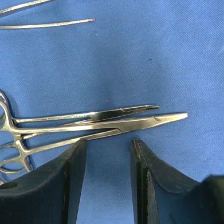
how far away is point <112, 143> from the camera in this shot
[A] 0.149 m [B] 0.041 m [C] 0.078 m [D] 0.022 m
[A] 0.149 m
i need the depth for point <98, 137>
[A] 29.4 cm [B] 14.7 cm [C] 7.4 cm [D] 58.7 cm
[B] 14.7 cm
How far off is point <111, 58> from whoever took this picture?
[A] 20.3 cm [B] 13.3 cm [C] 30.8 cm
[B] 13.3 cm
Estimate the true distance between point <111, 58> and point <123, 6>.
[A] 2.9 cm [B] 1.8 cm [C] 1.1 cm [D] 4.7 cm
[A] 2.9 cm
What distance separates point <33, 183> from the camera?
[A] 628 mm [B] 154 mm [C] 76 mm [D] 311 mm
[C] 76 mm
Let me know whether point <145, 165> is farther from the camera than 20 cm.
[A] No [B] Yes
[A] No
